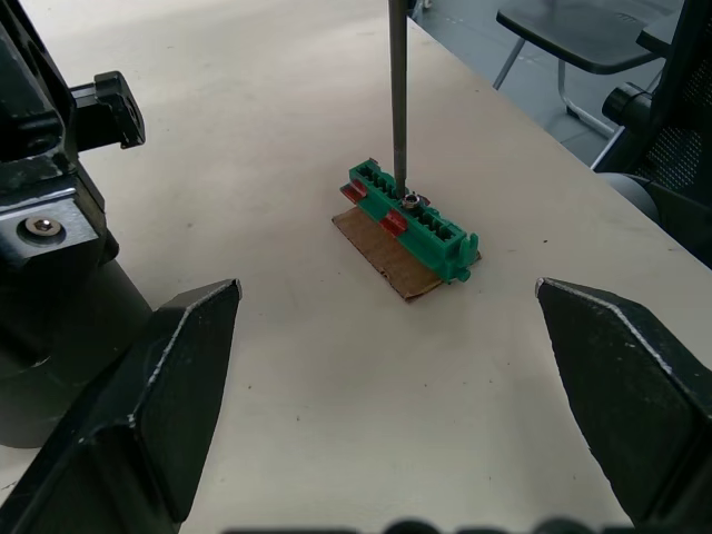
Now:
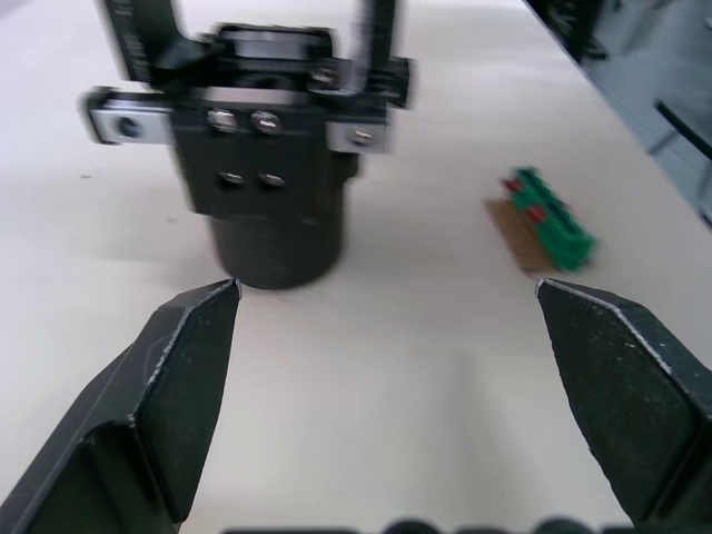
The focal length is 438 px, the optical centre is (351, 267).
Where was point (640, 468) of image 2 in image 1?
on the gripper
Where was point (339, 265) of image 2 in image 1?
hidden
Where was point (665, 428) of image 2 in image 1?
on the gripper
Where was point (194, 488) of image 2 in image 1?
on the gripper
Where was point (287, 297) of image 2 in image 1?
hidden
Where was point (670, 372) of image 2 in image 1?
on the gripper
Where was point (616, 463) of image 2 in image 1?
on the gripper
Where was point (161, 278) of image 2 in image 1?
out of view
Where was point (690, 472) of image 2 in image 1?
on the gripper
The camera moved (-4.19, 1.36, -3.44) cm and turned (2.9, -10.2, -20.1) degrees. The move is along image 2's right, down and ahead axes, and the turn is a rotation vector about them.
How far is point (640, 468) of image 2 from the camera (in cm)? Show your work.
Same point in image 1: it moves with the camera, so can't triangulate
Depth ≈ 6.7 cm
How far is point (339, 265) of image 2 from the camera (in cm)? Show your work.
Same point in image 1: hidden, so can't triangulate
Depth ≈ 15.6 cm
